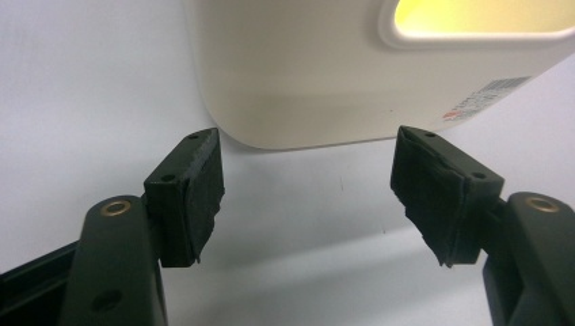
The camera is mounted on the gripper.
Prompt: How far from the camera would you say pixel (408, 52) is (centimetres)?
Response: approx. 9.0 centimetres

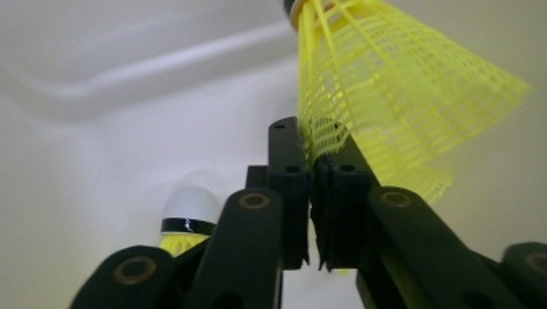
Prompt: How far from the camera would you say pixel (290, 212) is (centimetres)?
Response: approx. 8.8 centimetres

